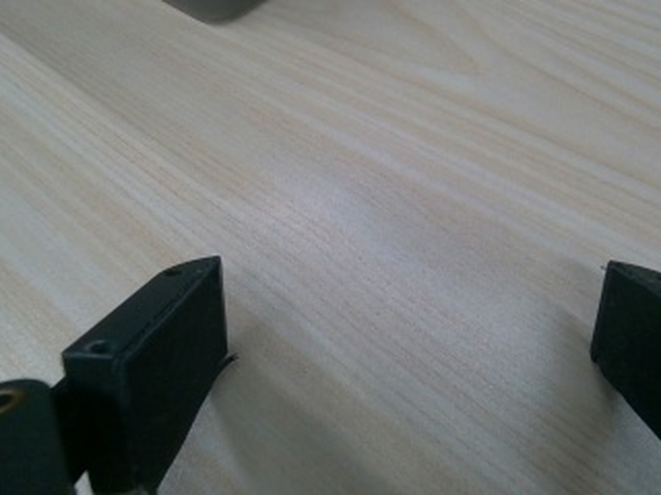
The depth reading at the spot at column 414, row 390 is 96 mm.
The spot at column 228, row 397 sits 99 mm from the camera.
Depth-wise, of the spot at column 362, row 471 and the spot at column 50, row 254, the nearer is the spot at column 362, row 471.
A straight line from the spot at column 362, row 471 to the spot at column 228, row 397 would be 32 mm long.
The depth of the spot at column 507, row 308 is 104 mm.
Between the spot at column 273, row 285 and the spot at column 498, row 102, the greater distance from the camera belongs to the spot at column 498, row 102.
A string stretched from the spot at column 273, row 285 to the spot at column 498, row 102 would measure 89 mm.
